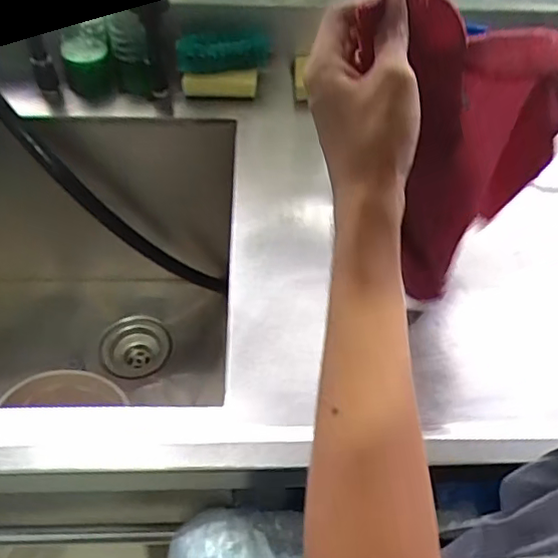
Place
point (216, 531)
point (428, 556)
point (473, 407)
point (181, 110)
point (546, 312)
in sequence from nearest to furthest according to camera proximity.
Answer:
point (428, 556) < point (473, 407) < point (546, 312) < point (216, 531) < point (181, 110)

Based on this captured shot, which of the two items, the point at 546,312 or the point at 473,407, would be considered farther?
the point at 546,312

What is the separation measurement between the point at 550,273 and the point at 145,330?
638 mm

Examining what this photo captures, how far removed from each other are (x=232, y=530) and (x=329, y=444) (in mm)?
498

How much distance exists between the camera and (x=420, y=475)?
0.879 feet

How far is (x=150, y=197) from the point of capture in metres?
0.903

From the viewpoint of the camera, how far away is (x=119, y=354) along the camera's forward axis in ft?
3.210

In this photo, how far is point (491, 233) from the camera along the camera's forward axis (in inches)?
24.64

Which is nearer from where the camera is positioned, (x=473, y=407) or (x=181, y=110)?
(x=473, y=407)

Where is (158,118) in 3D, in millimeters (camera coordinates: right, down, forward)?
(-162, -214, 772)

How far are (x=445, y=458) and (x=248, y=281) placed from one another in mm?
258

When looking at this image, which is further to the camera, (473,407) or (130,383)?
(130,383)

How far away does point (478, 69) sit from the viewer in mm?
388

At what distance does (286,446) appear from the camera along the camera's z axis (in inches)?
19.60

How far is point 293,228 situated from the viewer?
64.5 centimetres

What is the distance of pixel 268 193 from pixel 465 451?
0.473 metres

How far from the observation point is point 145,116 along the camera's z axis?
0.755 meters

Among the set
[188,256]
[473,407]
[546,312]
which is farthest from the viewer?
[188,256]

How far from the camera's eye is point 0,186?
84.5 cm

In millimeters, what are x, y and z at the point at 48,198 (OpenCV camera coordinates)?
(-331, -116, 829)

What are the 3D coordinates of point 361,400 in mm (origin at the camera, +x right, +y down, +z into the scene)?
(40, 59, 279)

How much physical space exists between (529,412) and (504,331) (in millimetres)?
95

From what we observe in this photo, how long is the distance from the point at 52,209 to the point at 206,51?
32.2 cm
